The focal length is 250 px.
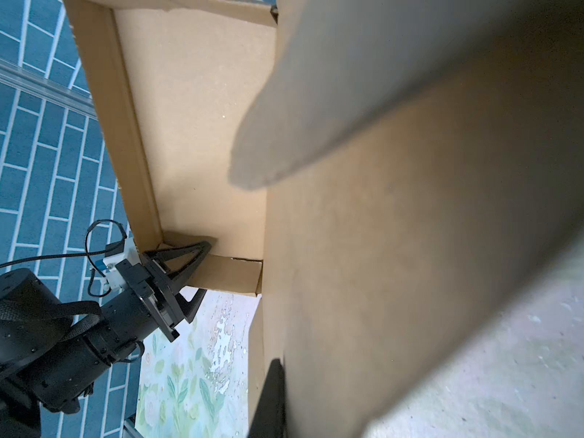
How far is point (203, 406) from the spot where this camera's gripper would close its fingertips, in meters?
0.43

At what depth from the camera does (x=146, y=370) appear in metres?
0.57

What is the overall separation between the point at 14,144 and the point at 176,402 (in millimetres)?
624

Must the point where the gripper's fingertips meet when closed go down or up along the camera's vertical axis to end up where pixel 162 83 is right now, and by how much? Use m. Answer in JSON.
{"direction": "up", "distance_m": 0.170}

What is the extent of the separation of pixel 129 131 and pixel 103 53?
61 millimetres

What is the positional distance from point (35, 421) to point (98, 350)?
0.07 m

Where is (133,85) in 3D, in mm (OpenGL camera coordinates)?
(-147, 115, -229)

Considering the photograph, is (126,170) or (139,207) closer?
(126,170)

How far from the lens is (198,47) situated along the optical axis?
0.21m

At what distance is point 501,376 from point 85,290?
772 mm

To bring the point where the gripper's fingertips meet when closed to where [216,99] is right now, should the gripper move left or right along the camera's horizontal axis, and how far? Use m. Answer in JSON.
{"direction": "left", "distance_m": 0.067}

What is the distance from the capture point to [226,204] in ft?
0.96

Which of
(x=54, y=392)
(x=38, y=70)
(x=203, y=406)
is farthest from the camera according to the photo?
(x=38, y=70)

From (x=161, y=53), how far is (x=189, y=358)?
46.4cm

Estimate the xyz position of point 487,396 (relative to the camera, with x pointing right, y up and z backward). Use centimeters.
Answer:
(15.2, -12.9, -19.1)

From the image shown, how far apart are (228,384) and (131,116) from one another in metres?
0.37

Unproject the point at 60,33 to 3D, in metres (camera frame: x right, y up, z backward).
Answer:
(-0.439, 0.327, -0.469)

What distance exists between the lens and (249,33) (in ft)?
0.67

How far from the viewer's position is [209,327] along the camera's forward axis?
432 mm

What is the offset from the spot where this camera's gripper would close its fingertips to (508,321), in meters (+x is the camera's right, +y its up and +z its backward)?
(0.170, -0.019, -0.100)

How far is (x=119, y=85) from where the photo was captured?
222 millimetres

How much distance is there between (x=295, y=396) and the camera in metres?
0.07

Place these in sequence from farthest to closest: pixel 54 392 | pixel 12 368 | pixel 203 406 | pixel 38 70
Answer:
pixel 38 70 > pixel 203 406 > pixel 54 392 > pixel 12 368

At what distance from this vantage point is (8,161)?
20.42 inches

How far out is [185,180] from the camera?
279 mm

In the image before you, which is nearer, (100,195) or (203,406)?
(203,406)

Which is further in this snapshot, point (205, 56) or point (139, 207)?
point (139, 207)
